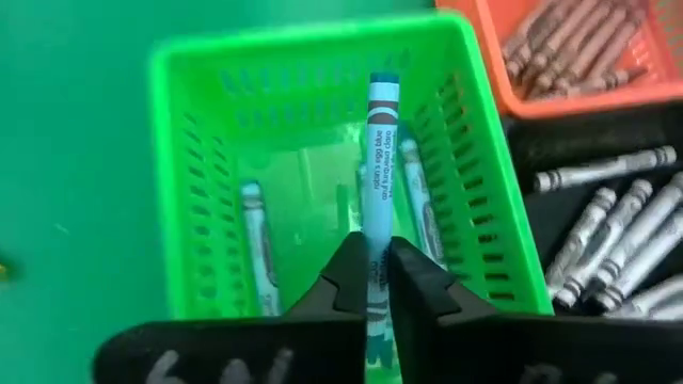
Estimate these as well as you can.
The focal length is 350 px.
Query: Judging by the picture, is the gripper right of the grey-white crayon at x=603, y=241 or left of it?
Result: left
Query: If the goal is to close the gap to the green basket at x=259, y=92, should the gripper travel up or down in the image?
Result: up
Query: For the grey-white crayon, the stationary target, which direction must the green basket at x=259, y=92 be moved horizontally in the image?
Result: right
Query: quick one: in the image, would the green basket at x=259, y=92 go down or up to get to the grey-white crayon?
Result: down
